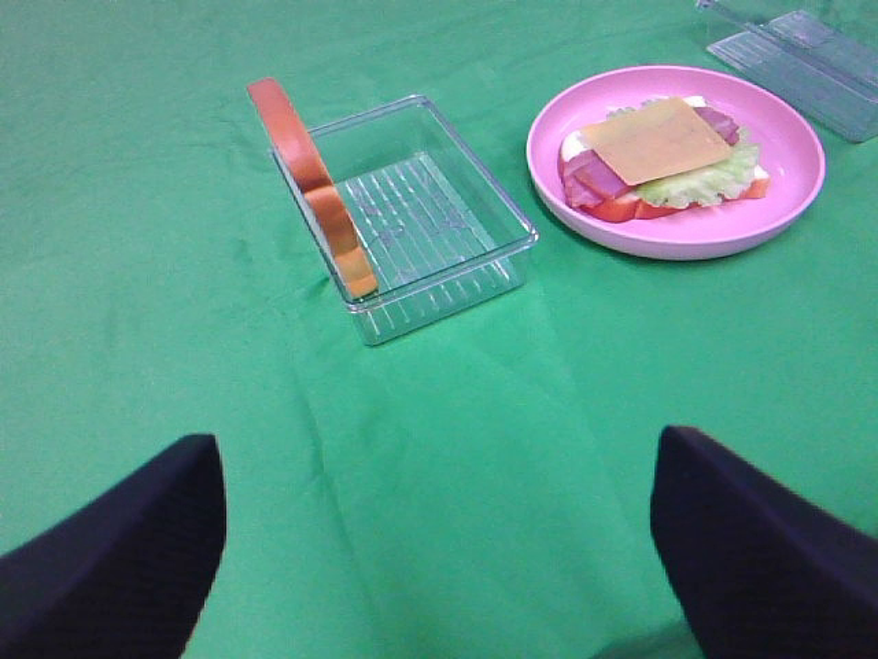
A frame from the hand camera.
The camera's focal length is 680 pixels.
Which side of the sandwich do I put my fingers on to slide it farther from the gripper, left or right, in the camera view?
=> Left.
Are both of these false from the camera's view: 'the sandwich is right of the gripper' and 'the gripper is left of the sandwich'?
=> No.
